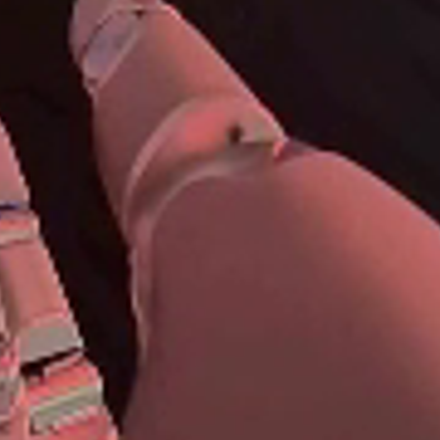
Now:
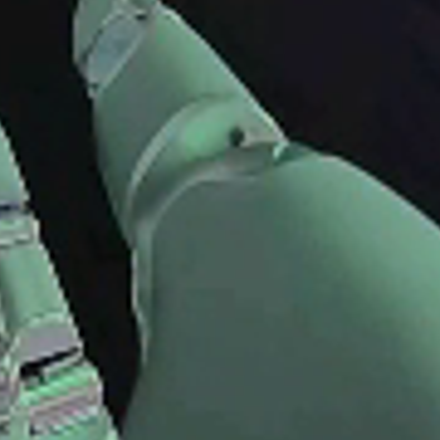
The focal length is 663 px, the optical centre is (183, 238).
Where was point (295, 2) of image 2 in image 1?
[291, 3]
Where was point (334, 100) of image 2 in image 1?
[330, 100]
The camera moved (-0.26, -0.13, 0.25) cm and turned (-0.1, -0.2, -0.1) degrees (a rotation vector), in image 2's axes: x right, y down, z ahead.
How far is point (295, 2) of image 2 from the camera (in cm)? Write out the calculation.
Same point in image 1: (291, 3)
Lens distortion: too large to triangulate
Estimated depth ≈ 99.7 cm
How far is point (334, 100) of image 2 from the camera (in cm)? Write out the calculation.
Same point in image 1: (330, 100)
Lens distortion: too large to triangulate
Estimated depth ≈ 96.5 cm
